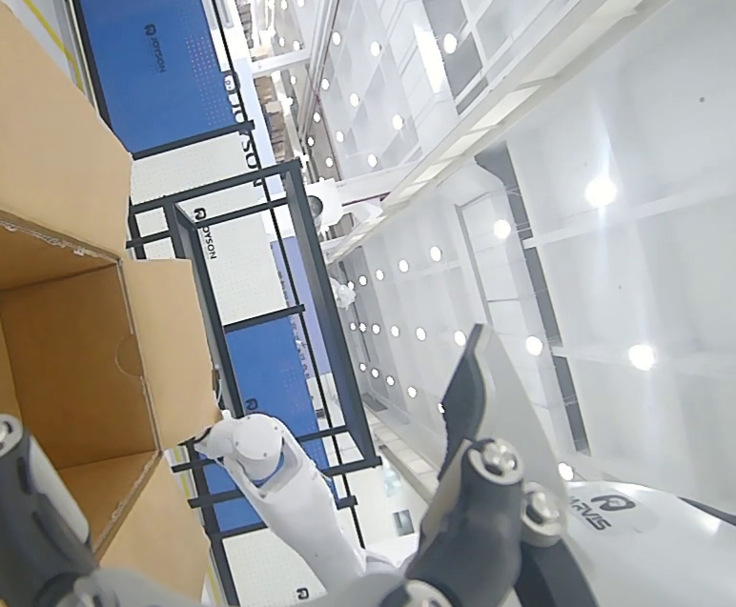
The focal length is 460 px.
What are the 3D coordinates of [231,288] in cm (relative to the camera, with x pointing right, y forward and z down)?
(-100.2, 329.6, -11.5)

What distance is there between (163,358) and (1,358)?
0.182 m

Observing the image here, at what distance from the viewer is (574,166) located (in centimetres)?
498.9

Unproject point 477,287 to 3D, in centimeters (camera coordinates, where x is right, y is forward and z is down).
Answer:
(129.1, 604.0, -19.4)

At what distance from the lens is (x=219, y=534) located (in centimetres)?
319.9

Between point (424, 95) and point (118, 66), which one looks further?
point (424, 95)

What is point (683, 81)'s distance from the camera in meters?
4.262

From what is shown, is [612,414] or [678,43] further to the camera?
[612,414]

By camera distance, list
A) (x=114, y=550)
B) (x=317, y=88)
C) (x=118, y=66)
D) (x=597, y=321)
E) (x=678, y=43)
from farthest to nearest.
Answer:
(x=317, y=88)
(x=597, y=321)
(x=678, y=43)
(x=118, y=66)
(x=114, y=550)

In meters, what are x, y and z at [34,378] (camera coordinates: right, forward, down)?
(-0.373, 0.443, 0.087)

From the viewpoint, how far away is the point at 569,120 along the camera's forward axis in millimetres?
4935

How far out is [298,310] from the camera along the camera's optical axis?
11.025 feet

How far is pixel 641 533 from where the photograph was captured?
0.429 meters

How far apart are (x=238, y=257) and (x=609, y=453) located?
4282 millimetres

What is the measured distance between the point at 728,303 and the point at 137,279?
16.268 feet

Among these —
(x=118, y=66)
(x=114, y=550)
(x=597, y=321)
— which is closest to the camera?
(x=114, y=550)

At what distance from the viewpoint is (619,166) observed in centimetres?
472.7

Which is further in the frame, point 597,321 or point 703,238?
point 597,321

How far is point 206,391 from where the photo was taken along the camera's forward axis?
0.579 meters

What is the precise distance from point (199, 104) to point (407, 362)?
4664 mm

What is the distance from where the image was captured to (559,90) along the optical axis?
4.863 meters

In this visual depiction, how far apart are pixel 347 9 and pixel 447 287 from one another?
3675 mm

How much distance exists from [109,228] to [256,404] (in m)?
3.074
